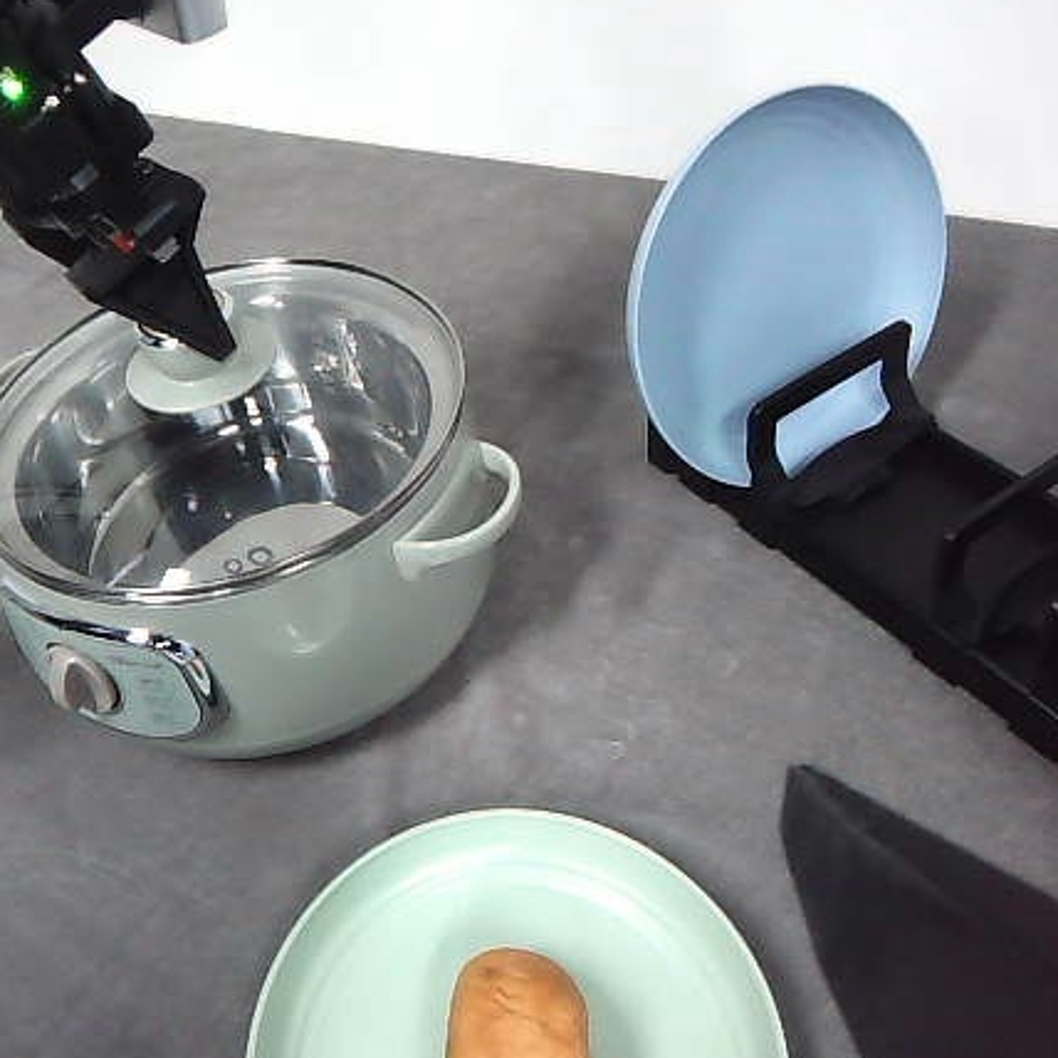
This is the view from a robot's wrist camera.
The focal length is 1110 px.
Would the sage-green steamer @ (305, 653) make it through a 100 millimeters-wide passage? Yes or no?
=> no
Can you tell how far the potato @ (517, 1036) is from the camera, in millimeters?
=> 398 millimeters or so.
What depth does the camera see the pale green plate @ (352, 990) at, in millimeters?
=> Depth: 460 millimeters.
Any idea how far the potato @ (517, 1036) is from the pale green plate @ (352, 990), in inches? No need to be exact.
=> About 3 inches apart.
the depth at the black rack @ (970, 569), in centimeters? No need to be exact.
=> Maybe 54 centimeters.
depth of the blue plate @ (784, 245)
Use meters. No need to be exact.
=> Maybe 0.58 meters.
